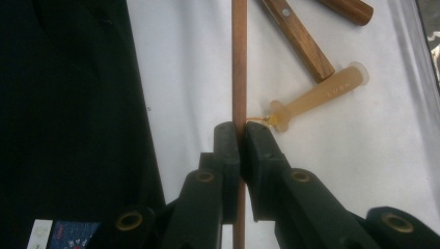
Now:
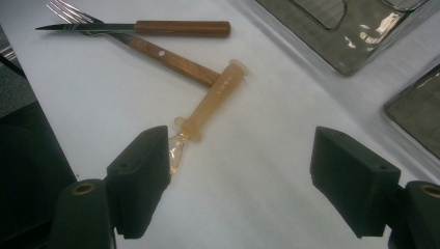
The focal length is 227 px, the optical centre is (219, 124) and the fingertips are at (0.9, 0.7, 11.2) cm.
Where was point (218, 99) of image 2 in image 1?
[322, 100]
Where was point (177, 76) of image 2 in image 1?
[288, 47]
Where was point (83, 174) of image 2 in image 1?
[155, 110]
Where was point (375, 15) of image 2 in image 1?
out of view
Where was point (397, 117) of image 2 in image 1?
out of view
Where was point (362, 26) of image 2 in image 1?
out of view
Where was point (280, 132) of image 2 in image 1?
[359, 160]
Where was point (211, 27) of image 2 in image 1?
[353, 6]
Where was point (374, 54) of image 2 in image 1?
out of view
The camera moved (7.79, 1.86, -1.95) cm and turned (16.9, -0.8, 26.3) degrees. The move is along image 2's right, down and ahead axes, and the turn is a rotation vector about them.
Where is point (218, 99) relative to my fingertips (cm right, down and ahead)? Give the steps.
Same point in image 1: (322, 100)
Lens distortion: small
With the camera's turn undone = (322, 100) rotated by (-16.9, 0.8, -26.3) degrees = (318, 121)
Shift in x = 318 - 218 = 100 px
Pixels from centre = 318 - 219 = 99 px
Depth = (focal length * move right - pixels from centre * move ahead) / shift = (227 * 7.79 - 99 * (-1.95)) / 100 = (1768.33 - (-193.05)) / 100 = 1961.38 / 100 = 19.6 cm
Right of the camera = (x - centre x) * depth / focal length = (218 - 219) * 19.6 / 227 = -0.1 cm
Down from the camera = (y - centre y) * depth / focal length = (99 - 124) * 19.6 / 227 = -2.2 cm
Offset = (right, down, depth) - fingertips = (-0.1, -2.2, 19.6) - (0.9, 0.7, 11.2) = (-1.0, -2.9, 8.4) cm
If I closed now, would that point be between the fingertips? no
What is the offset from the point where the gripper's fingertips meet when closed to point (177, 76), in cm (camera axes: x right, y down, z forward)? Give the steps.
Same point in image 1: (288, 47)
Lens distortion: small
With the camera's turn undone = (288, 47) rotated by (-16.9, 0.8, -26.3) degrees = (262, 93)
Shift in x = 262 - 177 = 85 px
Pixels from centre = 262 - 219 = 43 px
Depth = (focal length * move right - pixels from centre * move ahead) / shift = (227 * 7.79 - 43 * (-1.95)) / 85 = (1768.33 - (-83.85)) / 85 = 1852.18 / 85 = 21.8 cm
Right of the camera = (x - centre x) * depth / focal length = (177 - 219) * 21.8 / 227 = -4.0 cm
Down from the camera = (y - centre y) * depth / focal length = (76 - 124) * 21.8 / 227 = -4.6 cm
Offset = (right, down, depth) - fingertips = (-4.0, -4.6, 21.8) - (0.9, 0.7, 11.2) = (-4.9, -5.3, 10.6) cm
If I closed now, would that point be between the fingertips? no
